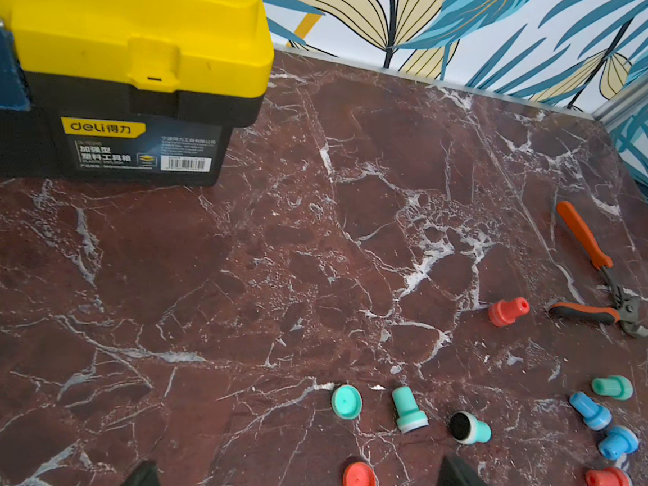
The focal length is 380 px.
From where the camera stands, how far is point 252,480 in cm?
27.8

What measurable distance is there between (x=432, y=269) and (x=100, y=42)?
0.37 m

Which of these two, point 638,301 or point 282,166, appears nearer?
point 282,166

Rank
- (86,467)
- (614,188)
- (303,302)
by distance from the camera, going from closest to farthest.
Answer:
(86,467) → (303,302) → (614,188)

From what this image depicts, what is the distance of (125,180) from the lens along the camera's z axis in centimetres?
32.5

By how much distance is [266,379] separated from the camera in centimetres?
31.5

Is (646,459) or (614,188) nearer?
(646,459)

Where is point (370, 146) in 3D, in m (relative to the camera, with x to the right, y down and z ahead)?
(0.058, -0.115, 0.495)

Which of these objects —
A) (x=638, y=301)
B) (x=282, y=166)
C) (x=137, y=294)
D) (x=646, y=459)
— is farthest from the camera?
(x=638, y=301)

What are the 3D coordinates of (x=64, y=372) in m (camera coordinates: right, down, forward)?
(-0.188, 0.088, 0.258)

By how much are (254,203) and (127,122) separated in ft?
0.47

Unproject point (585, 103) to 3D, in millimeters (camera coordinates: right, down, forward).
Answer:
(526, -263, 813)

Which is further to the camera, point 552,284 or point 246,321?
point 552,284

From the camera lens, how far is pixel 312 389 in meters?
0.33

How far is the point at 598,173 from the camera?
70.7cm

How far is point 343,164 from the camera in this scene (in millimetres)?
462

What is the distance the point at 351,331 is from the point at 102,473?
0.23 m

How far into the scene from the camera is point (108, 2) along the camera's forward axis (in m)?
0.20

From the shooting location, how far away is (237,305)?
0.33 meters

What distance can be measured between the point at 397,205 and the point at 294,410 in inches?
10.24

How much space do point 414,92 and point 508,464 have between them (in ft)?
1.54

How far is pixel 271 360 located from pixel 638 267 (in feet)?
2.03

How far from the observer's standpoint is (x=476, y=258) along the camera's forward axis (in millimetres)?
484
